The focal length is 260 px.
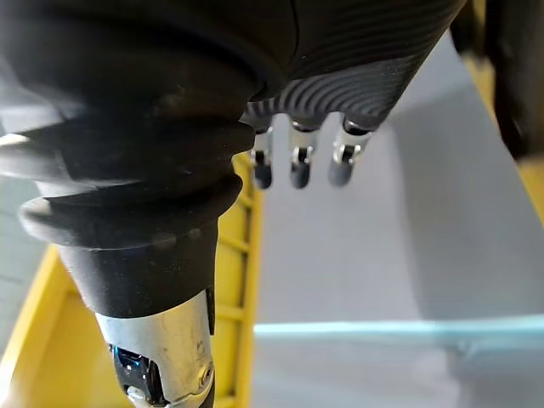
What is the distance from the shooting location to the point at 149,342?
0.078 metres

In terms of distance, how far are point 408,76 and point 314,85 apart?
0.108 ft

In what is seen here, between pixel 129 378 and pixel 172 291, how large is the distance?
38 mm

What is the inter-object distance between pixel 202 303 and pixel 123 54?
68mm

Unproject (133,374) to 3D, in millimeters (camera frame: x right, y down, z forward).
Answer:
(-43, 51, 82)

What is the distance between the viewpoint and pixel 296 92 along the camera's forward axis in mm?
97

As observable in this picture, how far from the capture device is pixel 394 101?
0.360 ft

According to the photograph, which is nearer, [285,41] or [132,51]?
[132,51]

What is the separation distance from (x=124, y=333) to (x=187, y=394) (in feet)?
0.117

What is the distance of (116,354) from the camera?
80 mm

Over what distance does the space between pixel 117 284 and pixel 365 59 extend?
0.320 ft

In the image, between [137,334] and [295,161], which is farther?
[295,161]

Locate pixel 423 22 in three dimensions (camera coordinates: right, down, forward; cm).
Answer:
(4.1, -5.0, 6.7)

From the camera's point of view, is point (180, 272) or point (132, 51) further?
point (180, 272)

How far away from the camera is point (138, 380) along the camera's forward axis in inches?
3.24

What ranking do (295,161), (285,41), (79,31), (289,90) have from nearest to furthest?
(79,31), (285,41), (289,90), (295,161)

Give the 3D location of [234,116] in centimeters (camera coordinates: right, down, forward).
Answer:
(-0.8, -2.5, 6.6)

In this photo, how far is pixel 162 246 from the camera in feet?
0.208

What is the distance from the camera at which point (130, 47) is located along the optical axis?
0.040 m

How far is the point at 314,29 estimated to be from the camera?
0.064m

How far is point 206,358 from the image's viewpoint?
0.310 feet

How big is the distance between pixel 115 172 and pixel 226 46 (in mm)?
33

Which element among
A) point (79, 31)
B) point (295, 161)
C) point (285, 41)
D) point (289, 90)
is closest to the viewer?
point (79, 31)
